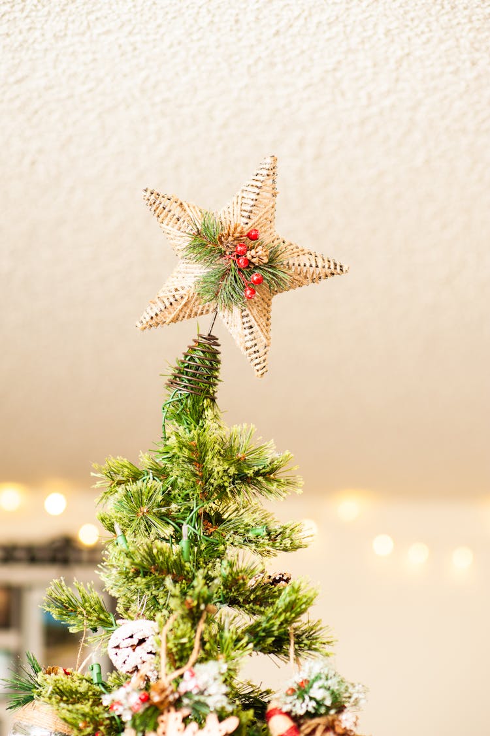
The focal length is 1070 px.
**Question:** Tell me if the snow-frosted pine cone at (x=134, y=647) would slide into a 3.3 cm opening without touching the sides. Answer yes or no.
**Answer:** no

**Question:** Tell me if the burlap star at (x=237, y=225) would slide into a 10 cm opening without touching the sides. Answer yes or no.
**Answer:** no

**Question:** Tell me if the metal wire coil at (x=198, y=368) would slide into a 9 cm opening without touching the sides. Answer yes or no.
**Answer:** yes

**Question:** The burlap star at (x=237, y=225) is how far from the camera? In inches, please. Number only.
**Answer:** 45.8

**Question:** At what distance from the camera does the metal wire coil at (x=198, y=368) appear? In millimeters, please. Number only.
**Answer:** 1183

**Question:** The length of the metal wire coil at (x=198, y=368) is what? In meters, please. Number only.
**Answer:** 0.070

